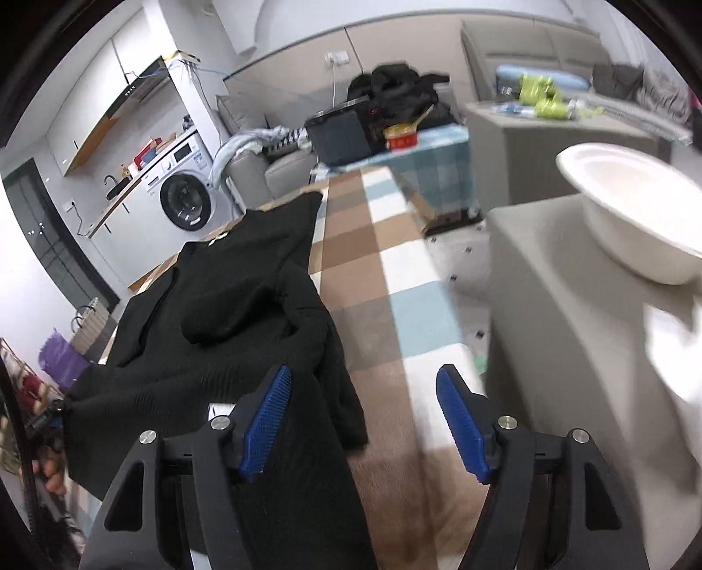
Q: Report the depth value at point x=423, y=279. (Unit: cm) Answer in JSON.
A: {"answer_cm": 24}
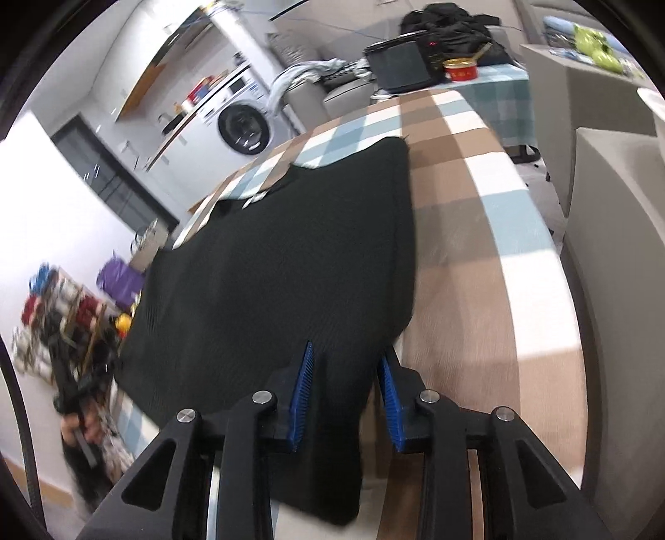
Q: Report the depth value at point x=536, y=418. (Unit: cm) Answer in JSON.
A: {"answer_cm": 9}
